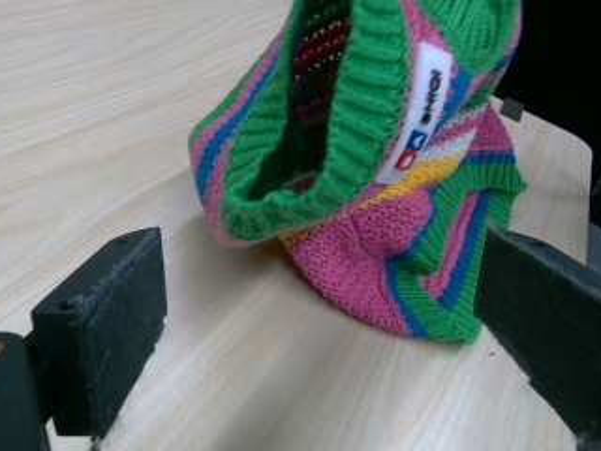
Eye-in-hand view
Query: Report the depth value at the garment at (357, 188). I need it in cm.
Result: 11.2
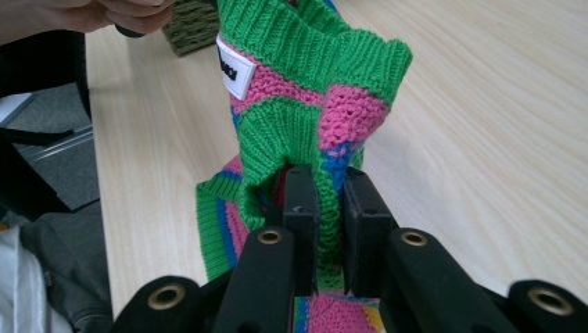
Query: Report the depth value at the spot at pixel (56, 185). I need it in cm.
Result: 112.8
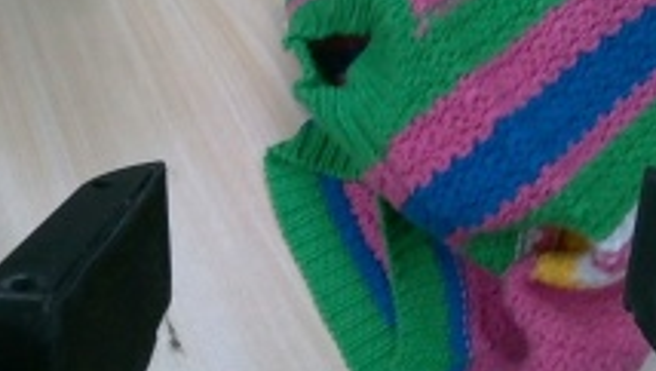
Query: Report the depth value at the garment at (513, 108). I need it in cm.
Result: 14.9
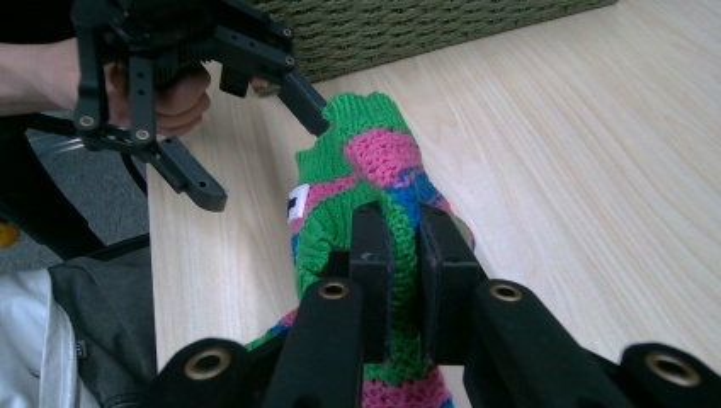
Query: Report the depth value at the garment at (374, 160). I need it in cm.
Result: 10.8
